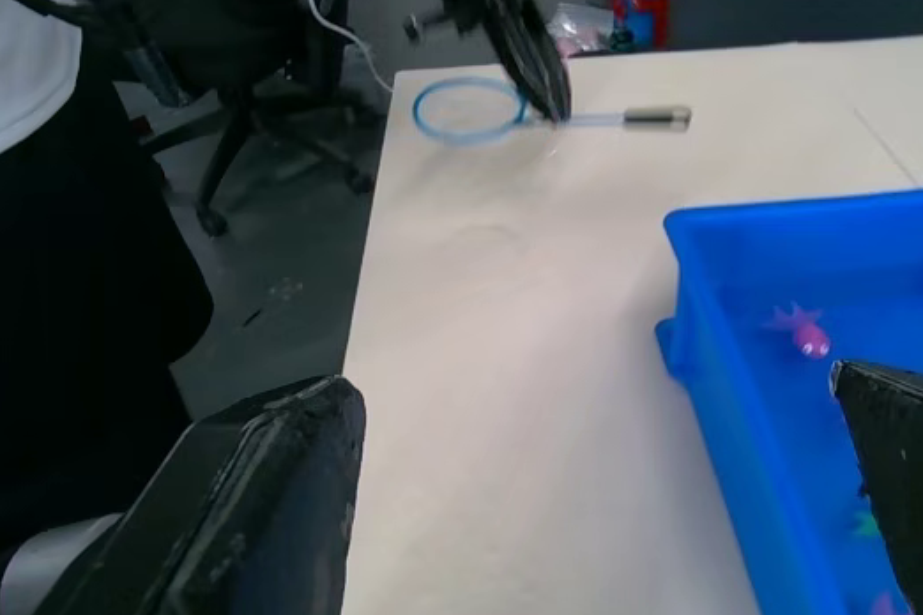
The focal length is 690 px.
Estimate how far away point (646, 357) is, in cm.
36.1
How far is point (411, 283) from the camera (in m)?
0.42
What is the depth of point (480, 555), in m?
0.29
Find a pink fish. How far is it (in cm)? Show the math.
Position in the image: (810, 338)
Edge pixels: (777, 308), (830, 346)
Span in the image = √((830 − 777)² + (346 − 308)²) = 65 px
Physical span ≈ 3.3 cm
Depth = focal length × physical span ÷ span in the image = 690 × 3.3 ÷ 65 = 35.0 cm
